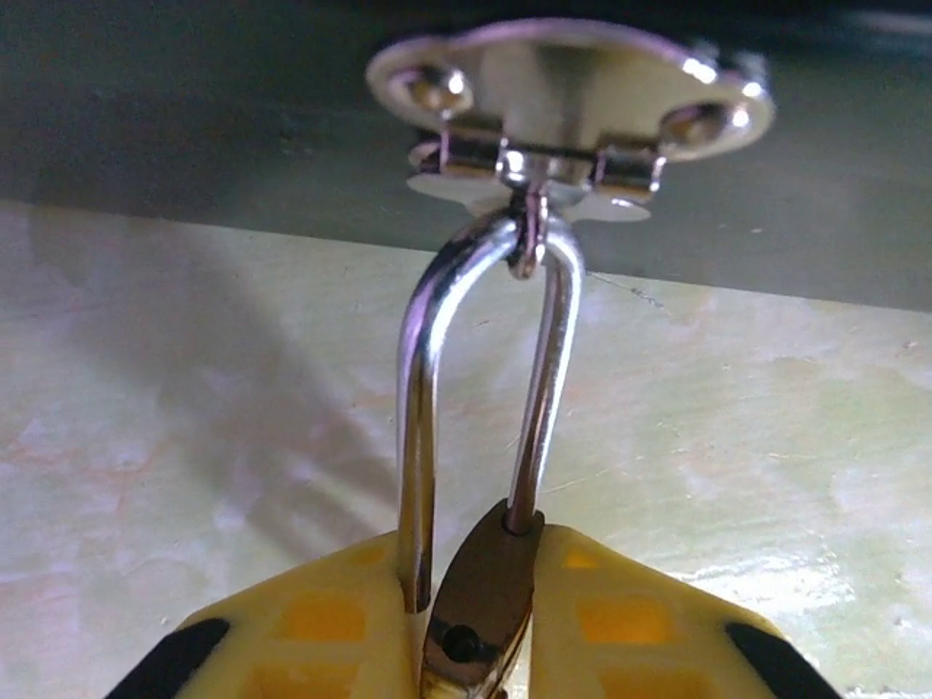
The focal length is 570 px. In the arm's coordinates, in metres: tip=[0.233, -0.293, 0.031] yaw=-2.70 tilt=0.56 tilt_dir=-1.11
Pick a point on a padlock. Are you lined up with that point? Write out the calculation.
Padlock: pixel (475, 619)
Spot straight below the gripper: (472, 527)
Offset right in the image ≈ 0.001 m
Offset up in the image ≈ -0.007 m
Image right, in the arm's axes = (cos(yaw), sin(yaw)) = (cos(-2.70), sin(-2.70)) = (-0.904, -0.427)
Image up, in the arm's axes = (-sin(yaw), cos(yaw)) = (0.427, -0.904)
Move = offset right · image right + offset up · image up = 0.001 · (-0.904, -0.427) + (-0.007) · (0.427, -0.904) = (-0.004, 0.006) m
Goal = tip + move = (0.233, -0.293) + (-0.004, 0.006) = (0.229, -0.287) m
Length of the move = √((-0.004)² + 0.006²) = 0.007 m
Lined up (within 0.02 m)? 0.007 < 0.02, so yes
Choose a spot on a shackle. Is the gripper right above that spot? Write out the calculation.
Shackle: pixel (420, 379)
Spot straight below the gripper: (472, 527)
Offset right in the image ≈ -0.006 m
Offset up in the image ≈ 0.025 m
Image right, in the arm's axes = (cos(yaw), sin(yaw)) = (cos(-2.70), sin(-2.70)) = (-0.904, -0.427)
Image up, in the arm's axes = (-sin(yaw), cos(yaw)) = (0.427, -0.904)
Move = offset right · image right + offset up · image up = -0.006 · (-0.904, -0.427) + 0.025 · (0.427, -0.904) = (0.016, -0.020) m
Goal = tip + move = (0.233, -0.293) + (0.016, -0.020) = (0.249, -0.313) m
Length of the move = √(0.016² + (-0.020)²) = 0.026 m
Lined up (within 0.02 m)? 0.026 ≥ 0.02, so no
